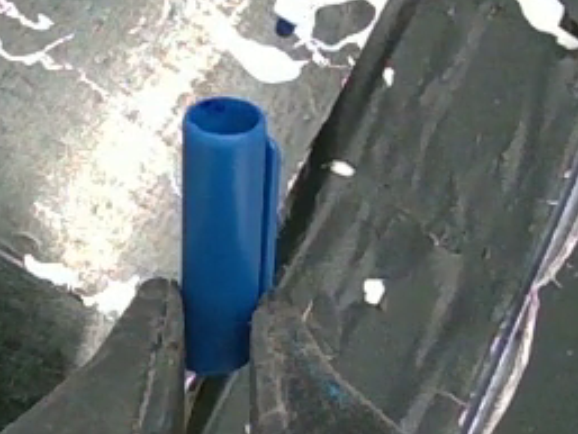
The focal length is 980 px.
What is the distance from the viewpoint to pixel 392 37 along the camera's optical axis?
0.790 feet

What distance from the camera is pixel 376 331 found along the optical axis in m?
0.24

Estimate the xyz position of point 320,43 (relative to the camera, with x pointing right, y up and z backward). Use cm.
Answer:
(0.7, 4.1, -22.9)

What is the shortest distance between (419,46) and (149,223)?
0.08 meters

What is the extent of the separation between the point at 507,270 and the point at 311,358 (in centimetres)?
15.0

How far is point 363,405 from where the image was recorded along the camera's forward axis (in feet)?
0.32

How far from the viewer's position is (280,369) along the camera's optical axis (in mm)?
106

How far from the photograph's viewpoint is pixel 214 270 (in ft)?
0.44

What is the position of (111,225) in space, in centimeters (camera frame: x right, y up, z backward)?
(-3.8, -0.2, -20.6)

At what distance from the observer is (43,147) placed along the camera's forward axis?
0.657 feet

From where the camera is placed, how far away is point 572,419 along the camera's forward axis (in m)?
0.26

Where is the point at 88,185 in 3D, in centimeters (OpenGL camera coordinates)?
(-4.3, 0.7, -20.4)

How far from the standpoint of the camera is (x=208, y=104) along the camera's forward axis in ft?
0.42

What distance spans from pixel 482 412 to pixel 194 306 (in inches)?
5.10

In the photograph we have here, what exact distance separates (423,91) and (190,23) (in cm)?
6.4

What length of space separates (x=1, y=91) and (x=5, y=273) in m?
0.04

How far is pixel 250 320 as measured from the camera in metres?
0.14
